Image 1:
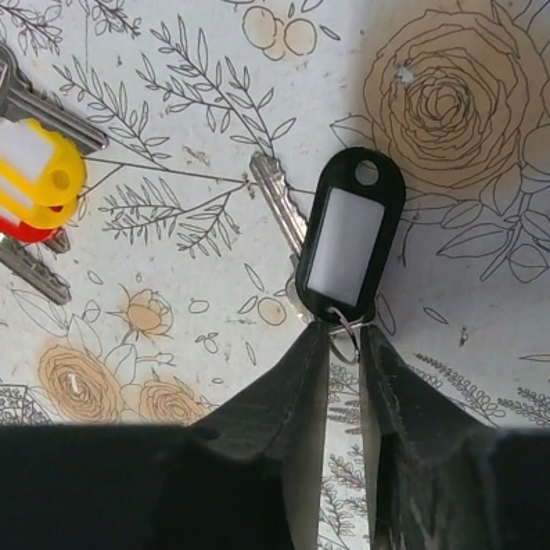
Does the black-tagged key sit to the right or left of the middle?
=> right
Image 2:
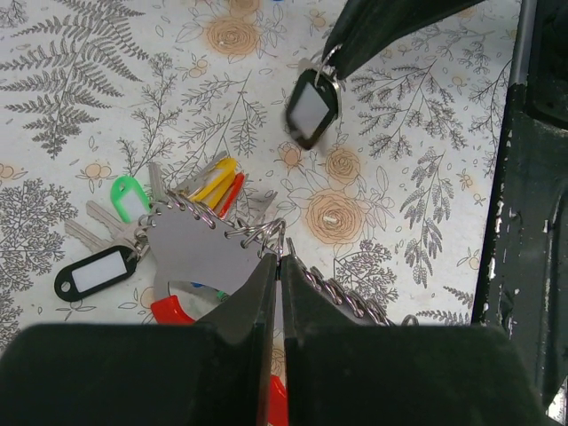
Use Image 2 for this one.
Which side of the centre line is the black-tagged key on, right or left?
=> left
